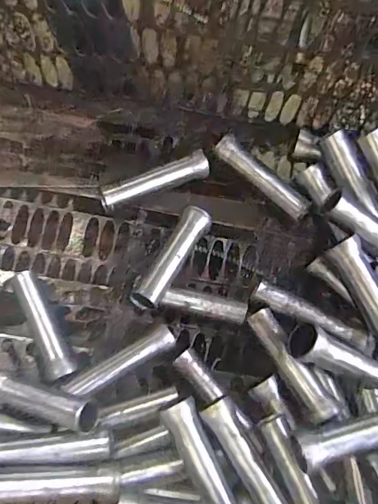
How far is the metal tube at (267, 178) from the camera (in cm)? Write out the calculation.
Edges: (218, 141), (305, 215)
Physical size: about 19.6 cm
Apparent size = sqrt((305 - 218)^2 + (215 - 141)^2) = 114 px
Focal length: about 440 px
Distance = focal length * physical size / apparent size = 440 * 19.6 / 114 = 75.6 cm
